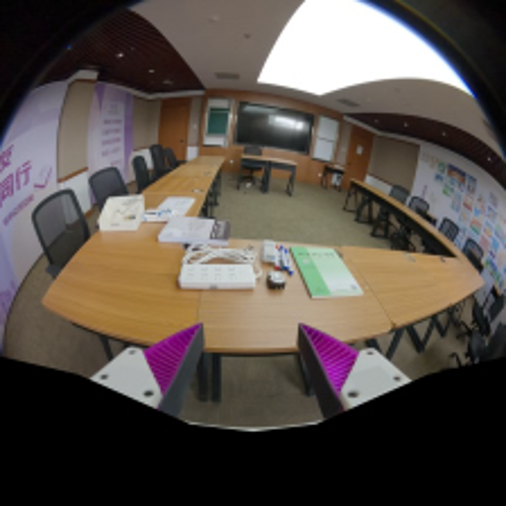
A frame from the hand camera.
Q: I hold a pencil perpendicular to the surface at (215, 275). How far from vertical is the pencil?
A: 1 degree
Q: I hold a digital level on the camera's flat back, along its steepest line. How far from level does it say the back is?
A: 57 degrees
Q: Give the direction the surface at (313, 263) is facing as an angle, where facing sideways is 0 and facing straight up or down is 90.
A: 89 degrees
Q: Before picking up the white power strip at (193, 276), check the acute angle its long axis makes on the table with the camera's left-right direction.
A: 9 degrees
